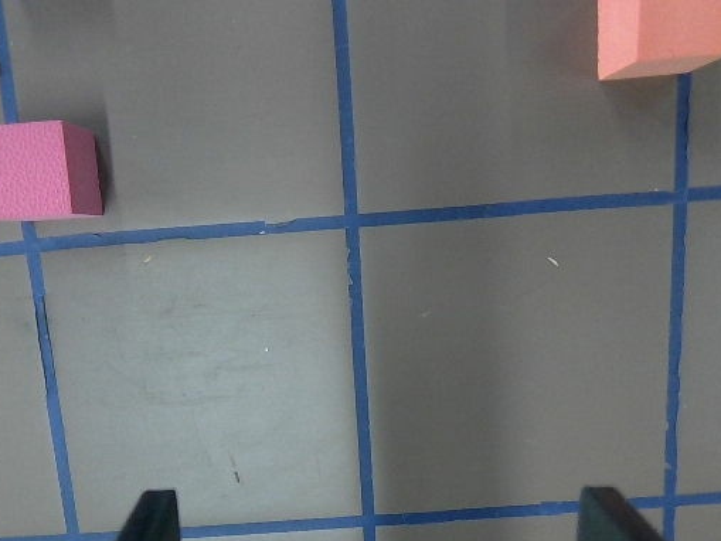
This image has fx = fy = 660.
[request] how far to strafe and how far to raise or lower to aim at the orange block seen at (x=648, y=36)
Options: right: 17.3 cm and down: 16.6 cm | right: 17.3 cm and up: 16.6 cm | left: 17.3 cm and up: 16.6 cm | left: 17.3 cm and down: 16.6 cm
[reply] right: 17.3 cm and up: 16.6 cm
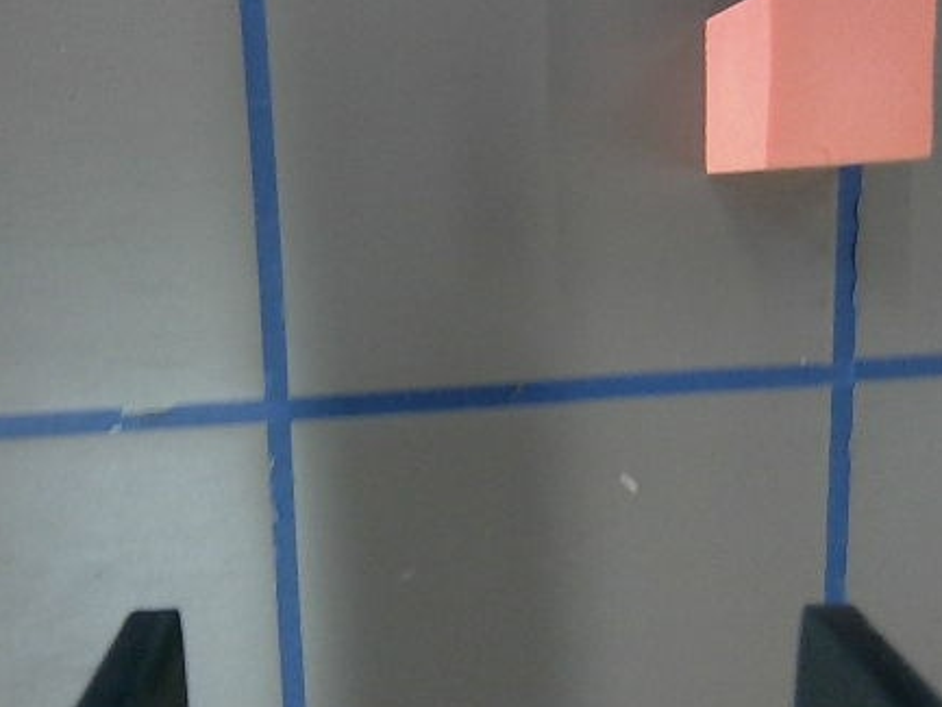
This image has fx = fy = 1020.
[request] how far to strafe and how far to raise or lower to aim at the orange block seen at (x=821, y=68)
Options: right: 12.1 cm and down: 10.3 cm | left: 12.1 cm and up: 10.3 cm | left: 12.1 cm and down: 10.3 cm | right: 12.1 cm and up: 10.3 cm
[reply] right: 12.1 cm and up: 10.3 cm
